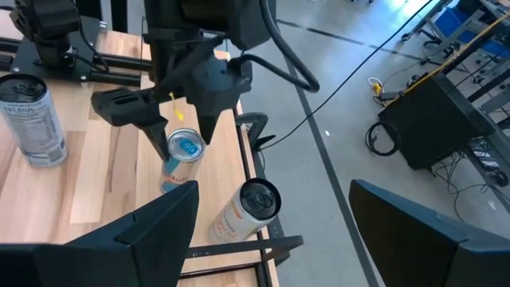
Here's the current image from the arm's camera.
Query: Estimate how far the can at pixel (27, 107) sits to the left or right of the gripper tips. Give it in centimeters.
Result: 29.6 cm to the left
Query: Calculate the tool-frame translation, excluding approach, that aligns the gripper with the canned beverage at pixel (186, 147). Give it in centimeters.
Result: 9.8 cm to the left, 6.7 cm down
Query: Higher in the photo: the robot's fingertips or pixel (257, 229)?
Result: The robot's fingertips
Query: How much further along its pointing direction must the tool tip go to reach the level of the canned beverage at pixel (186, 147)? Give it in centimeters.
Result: About 22.2 cm
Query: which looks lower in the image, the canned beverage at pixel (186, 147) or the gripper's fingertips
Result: The gripper's fingertips
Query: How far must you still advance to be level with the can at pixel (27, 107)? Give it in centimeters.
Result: About 22.3 cm
